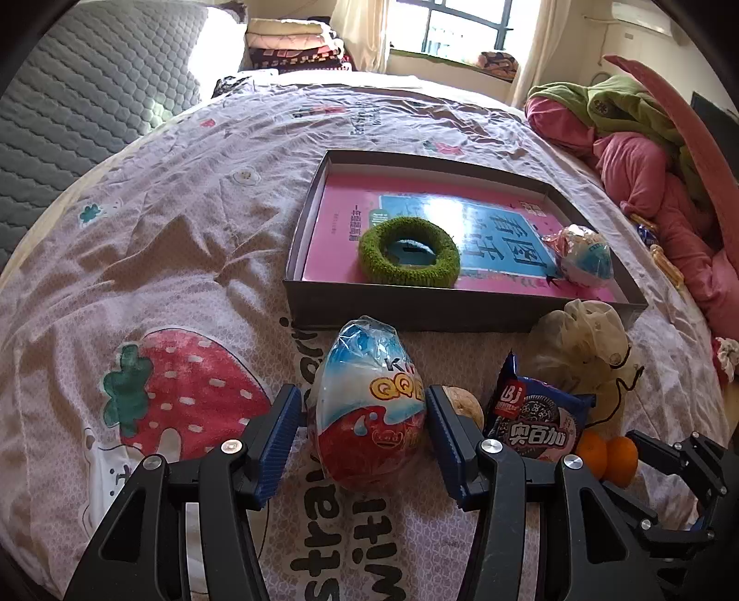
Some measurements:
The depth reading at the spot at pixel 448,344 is 168 millimetres.
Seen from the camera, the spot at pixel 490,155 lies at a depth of 427 millimetres.
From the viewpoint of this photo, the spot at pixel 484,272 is 208 millimetres away.
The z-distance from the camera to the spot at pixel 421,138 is 417 millimetres.
